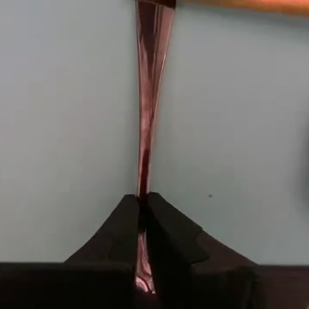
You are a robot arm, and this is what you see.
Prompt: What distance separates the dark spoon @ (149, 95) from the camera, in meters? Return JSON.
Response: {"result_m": 0.103}

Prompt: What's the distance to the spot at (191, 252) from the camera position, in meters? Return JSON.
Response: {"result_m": 0.064}

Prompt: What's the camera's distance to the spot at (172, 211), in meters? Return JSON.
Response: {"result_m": 0.089}

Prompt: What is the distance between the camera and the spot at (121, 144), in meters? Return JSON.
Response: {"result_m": 0.102}

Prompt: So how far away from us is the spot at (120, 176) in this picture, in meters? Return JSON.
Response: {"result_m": 0.102}

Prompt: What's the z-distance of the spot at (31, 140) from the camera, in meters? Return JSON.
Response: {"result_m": 0.099}

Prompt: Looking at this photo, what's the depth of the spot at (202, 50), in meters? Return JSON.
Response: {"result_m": 0.104}

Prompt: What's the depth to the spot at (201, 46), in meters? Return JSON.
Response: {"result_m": 0.104}

